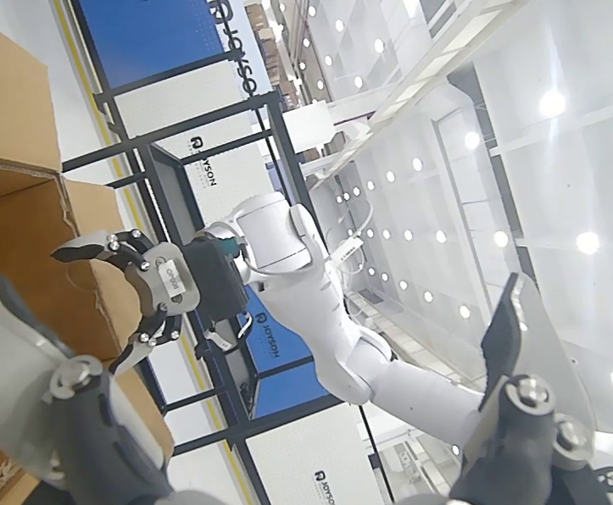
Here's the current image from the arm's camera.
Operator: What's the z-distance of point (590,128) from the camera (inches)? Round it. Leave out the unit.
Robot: 150
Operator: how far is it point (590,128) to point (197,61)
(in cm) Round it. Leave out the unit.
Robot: 366
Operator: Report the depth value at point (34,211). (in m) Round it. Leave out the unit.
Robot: 0.46
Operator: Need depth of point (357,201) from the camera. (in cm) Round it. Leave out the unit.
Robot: 653
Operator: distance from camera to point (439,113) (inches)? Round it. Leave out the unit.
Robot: 212
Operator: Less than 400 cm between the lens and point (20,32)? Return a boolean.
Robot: True
